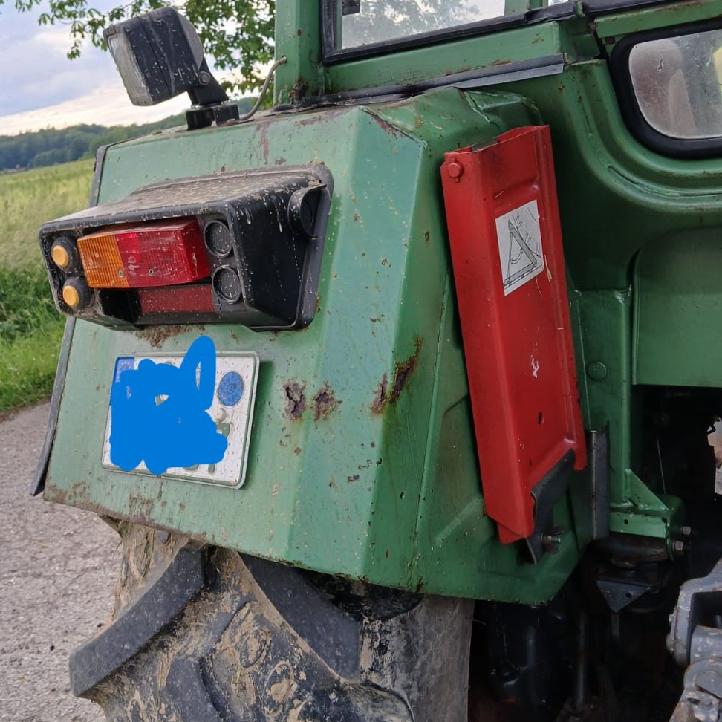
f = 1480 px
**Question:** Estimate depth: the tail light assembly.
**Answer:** Approx. 228 cm

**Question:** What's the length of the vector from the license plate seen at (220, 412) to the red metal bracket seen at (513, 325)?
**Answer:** Approx. 50 cm

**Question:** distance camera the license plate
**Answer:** Approx. 236 cm

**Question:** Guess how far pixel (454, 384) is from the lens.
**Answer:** Approx. 237 cm

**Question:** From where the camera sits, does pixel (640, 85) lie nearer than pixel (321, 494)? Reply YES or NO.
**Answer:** NO

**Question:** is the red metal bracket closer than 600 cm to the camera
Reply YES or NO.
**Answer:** YES

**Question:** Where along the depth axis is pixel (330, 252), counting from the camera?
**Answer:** Approx. 232 cm

